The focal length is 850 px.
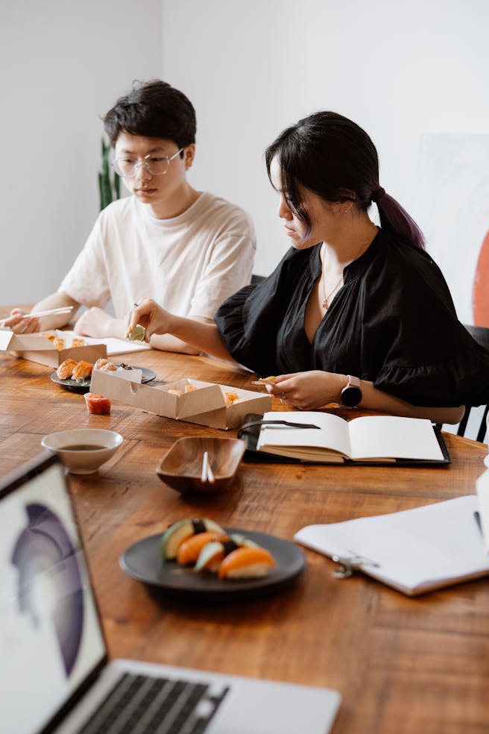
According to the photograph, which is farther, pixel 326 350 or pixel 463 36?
pixel 463 36

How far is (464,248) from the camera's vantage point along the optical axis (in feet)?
11.4

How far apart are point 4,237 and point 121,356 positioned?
2.30 meters

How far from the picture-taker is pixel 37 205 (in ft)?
15.1

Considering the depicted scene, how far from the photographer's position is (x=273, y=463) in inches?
62.1

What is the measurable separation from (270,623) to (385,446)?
0.69m

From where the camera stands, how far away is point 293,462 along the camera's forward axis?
1586 mm

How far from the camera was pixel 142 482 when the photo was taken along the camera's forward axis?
1.45 meters

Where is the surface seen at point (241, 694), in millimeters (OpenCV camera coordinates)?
(-3, 320, 832)

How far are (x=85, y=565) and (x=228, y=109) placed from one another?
4.09m

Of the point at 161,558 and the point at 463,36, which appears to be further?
the point at 463,36

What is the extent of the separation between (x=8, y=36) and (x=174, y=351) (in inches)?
101

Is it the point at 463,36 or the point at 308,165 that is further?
the point at 463,36

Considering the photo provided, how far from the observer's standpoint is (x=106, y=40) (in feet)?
15.4

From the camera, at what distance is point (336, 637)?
977 millimetres

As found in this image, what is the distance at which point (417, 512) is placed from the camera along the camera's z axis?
4.34ft

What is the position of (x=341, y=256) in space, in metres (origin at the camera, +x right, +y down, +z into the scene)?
(0.26, -0.30, 2.30)

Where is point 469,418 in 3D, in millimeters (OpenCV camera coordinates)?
(961, 221, 3642)

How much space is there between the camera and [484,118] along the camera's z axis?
345 centimetres

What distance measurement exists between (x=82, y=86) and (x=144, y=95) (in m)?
2.08

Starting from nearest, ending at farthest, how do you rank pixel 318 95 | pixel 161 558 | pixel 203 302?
pixel 161 558, pixel 203 302, pixel 318 95

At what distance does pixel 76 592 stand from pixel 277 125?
3882mm

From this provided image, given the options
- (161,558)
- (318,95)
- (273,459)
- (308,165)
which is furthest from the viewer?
(318,95)
